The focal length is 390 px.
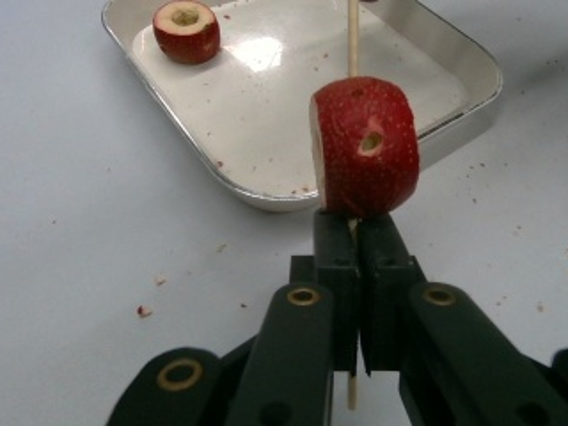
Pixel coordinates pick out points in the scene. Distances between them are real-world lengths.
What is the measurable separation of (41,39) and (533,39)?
276 mm

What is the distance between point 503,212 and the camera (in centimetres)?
15.4

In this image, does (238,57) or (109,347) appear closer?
(109,347)

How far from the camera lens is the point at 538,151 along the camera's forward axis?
175 mm

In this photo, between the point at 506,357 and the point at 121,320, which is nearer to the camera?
the point at 506,357

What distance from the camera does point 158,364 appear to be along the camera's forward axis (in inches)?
2.34

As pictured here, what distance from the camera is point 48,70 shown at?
0.184 m

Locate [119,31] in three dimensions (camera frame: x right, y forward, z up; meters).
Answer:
(-0.077, 0.186, 0.086)

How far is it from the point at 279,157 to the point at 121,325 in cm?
8.4

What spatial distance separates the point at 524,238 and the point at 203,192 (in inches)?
5.08

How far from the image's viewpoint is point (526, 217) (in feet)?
0.504

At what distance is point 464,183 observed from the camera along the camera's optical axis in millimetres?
161

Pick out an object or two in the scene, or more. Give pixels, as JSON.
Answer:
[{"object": "thin wooden skewer", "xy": [354, 34]}]

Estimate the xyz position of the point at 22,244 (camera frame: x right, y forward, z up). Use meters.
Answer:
(-0.089, 0.136, -0.011)

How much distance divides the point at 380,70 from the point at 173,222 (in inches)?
5.10

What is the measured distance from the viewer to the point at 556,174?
16.8 cm

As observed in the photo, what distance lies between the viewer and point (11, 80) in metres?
0.179
